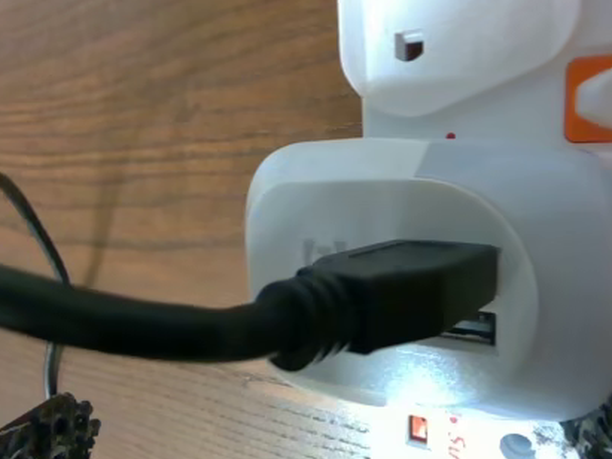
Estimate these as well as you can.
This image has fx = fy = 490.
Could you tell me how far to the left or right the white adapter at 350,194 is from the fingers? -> right: 0.007 m
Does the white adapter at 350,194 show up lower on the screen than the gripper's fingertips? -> no
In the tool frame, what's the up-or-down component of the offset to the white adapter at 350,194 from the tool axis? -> up: 0.046 m
